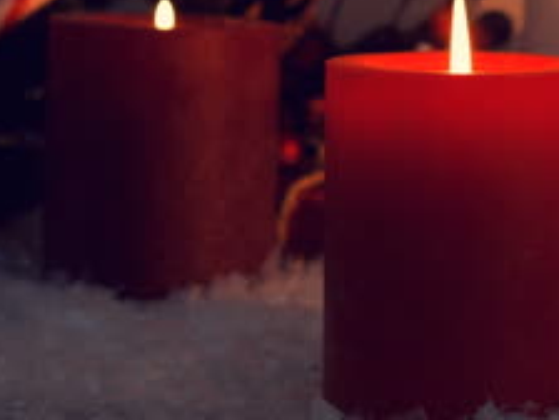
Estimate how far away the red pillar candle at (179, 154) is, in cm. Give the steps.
Opposite edges: (147, 14), (147, 297)
Real size ≈ 9.2 cm
Apparent size = 297 - 14 = 283 px
Focal length ≈ 2570 px
Depth = focal length · real size / apparent size = 2570 · 9.2 / 283 = 83.5 cm
